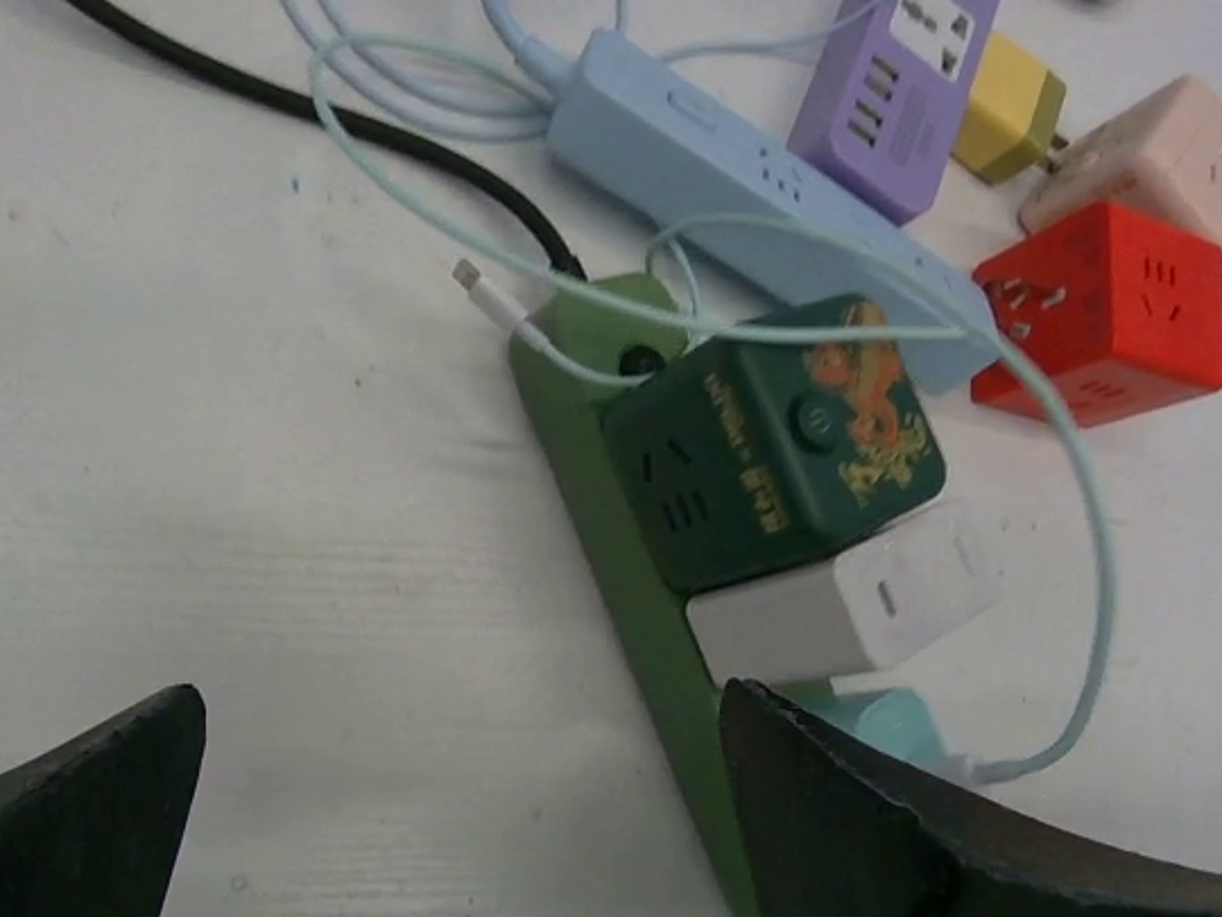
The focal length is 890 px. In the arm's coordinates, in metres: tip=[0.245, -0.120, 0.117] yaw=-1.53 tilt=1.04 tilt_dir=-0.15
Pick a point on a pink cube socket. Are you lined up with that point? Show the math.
Pink cube socket: pixel (1155, 150)
Spot straight below the gripper: (361, 697)
Error right in the picture ≈ 0.274 m
Error up in the picture ≈ 0.196 m
Picture right, in the arm's axes = (cos(yaw), sin(yaw)) = (cos(-1.53), sin(-1.53)) = (0.041, -0.999)
Picture up, in the arm's axes = (-sin(yaw), cos(yaw)) = (0.999, 0.041)
Move = error right × picture right + error up × picture up = 0.274 × (0.041, -0.999) + 0.196 × (0.999, 0.041) = (0.207, -0.266) m
Goal = tip + move = (0.245, -0.120) + (0.207, -0.266) = (0.452, -0.386) m
Distance to move = √(0.207² + (-0.266)²) = 0.337 m
Lined up (within 0.02 m)? 0.337 ≥ 0.02, so no
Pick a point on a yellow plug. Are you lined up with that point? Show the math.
Yellow plug: pixel (1019, 103)
Spot straight below the gripper: (361, 697)
Error right in the picture ≈ 0.244 m
Error up in the picture ≈ 0.227 m
Picture right, in the arm's axes = (cos(yaw), sin(yaw)) = (cos(-1.53), sin(-1.53)) = (0.041, -0.999)
Picture up, in the arm's axes = (-sin(yaw), cos(yaw)) = (0.999, 0.041)
Move = error right × picture right + error up × picture up = 0.244 × (0.041, -0.999) + 0.227 × (0.999, 0.041) = (0.237, -0.234) m
Goal = tip + move = (0.245, -0.120) + (0.237, -0.234) = (0.482, -0.354) m
Distance to move = √(0.237² + (-0.234)²) = 0.333 m
Lined up (within 0.02 m)? 0.333 ≥ 0.02, so no
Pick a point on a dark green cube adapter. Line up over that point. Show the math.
Dark green cube adapter: pixel (770, 451)
Spot straight below the gripper: (361, 697)
Error right in the picture ≈ 0.076 m
Error up in the picture ≈ 0.054 m
Picture right, in the arm's axes = (cos(yaw), sin(yaw)) = (cos(-1.53), sin(-1.53)) = (0.041, -0.999)
Picture up, in the arm's axes = (-sin(yaw), cos(yaw)) = (0.999, 0.041)
Move = error right × picture right + error up × picture up = 0.076 × (0.041, -0.999) + 0.054 × (0.999, 0.041) = (0.057, -0.074) m
Goal = tip + move = (0.245, -0.120) + (0.057, -0.074) = (0.302, -0.194) m
Distance to move = √(0.057² + (-0.074)²) = 0.093 m
Lined up before moving (within 0.02 m)? 0.093 ≥ 0.02, so no
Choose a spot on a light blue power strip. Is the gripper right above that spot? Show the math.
Light blue power strip: pixel (745, 170)
Spot straight below the gripper: (361, 697)
Error right in the picture ≈ 0.108 m
Error up in the picture ≈ 0.160 m
Picture right, in the arm's axes = (cos(yaw), sin(yaw)) = (cos(-1.53), sin(-1.53)) = (0.041, -0.999)
Picture up, in the arm's axes = (-sin(yaw), cos(yaw)) = (0.999, 0.041)
Move = error right × picture right + error up × picture up = 0.108 × (0.041, -0.999) + 0.160 × (0.999, 0.041) = (0.164, -0.101) m
Goal = tip + move = (0.245, -0.120) + (0.164, -0.101) = (0.409, -0.221) m
Distance to move = √(0.164² + (-0.101)²) = 0.193 m
Lined up (within 0.02 m)? 0.193 ≥ 0.02, so no
